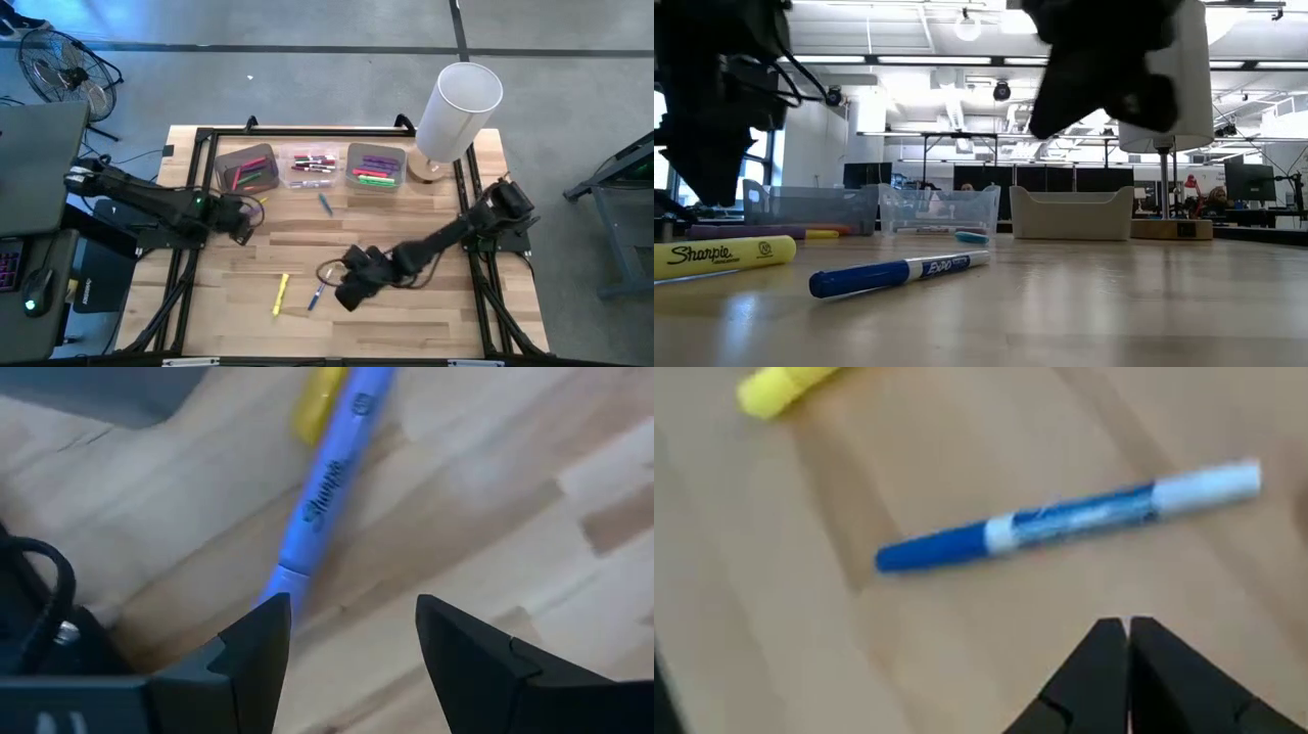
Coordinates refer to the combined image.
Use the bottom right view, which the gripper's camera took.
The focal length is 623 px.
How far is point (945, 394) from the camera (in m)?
0.236
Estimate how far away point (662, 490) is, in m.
0.291
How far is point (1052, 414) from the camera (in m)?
0.218
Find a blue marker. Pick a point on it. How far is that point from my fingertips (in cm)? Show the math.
Where the fingertips would meet: at (1131, 643), depth ≈ 10.9 cm
Blue marker: at (1065, 519), depth ≈ 20.0 cm
Forward = object depth − fingertip depth = 20.0 − 10.9 = 9.1 cm
Right of the fingertips ≈ -1.2 cm
Down from the fingertips ≈ -2.4 cm
Total distance = √(forward² + right² + down²) = √(9.1² + (-1.2)² + (-2.4)²) = 9.5 cm
